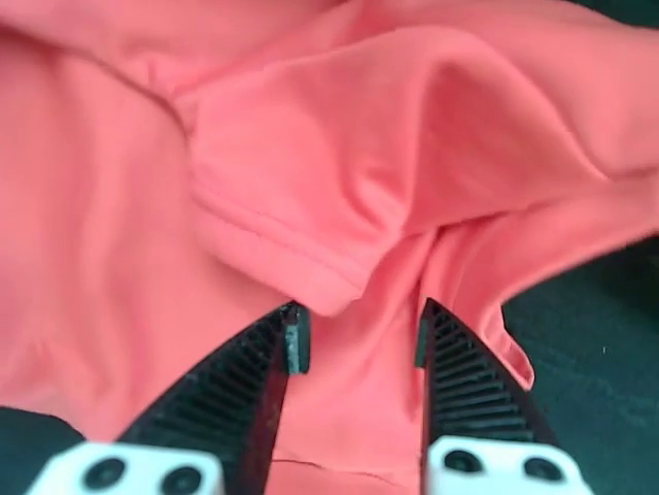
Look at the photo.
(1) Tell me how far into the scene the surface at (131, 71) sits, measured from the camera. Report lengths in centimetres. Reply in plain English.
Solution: From the lens, the surface at (131, 71) is about 15.0 centimetres away.
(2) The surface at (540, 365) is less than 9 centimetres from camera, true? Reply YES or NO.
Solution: NO
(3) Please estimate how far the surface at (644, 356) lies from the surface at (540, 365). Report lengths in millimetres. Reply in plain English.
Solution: The surface at (644, 356) and the surface at (540, 365) sit about 43 millimetres from each other.
